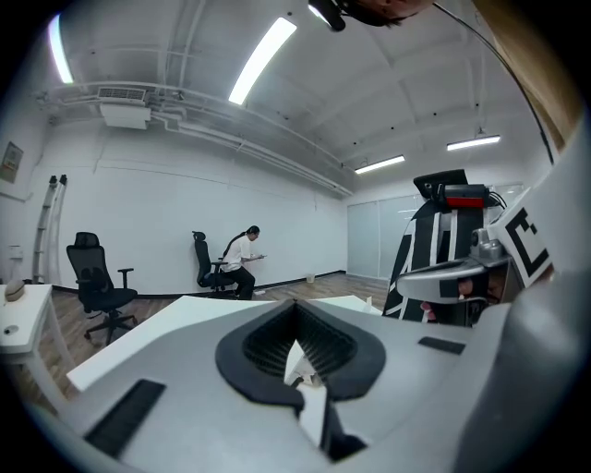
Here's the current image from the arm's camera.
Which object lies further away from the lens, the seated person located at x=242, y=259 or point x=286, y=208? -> point x=286, y=208
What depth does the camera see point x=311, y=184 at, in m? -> 3.927 meters
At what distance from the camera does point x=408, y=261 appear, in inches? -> 10.2 inches
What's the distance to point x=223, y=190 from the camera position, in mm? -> 2373 millimeters
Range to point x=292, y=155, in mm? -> 3253 millimeters
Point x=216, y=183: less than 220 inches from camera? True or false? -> true
